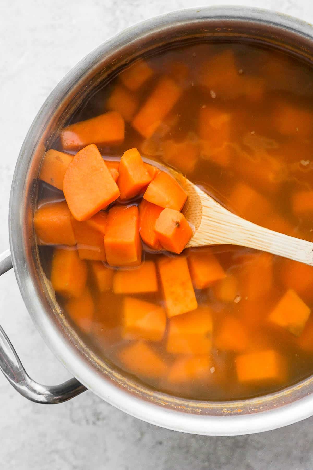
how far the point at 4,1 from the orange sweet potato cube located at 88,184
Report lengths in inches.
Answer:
5.5 in
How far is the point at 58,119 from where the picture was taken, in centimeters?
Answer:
33.8 cm
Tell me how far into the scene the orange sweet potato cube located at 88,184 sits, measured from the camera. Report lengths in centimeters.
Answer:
33.9 cm
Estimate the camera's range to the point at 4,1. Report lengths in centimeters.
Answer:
38.6 cm
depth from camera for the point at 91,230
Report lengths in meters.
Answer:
0.351 m
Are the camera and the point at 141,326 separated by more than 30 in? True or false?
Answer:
False
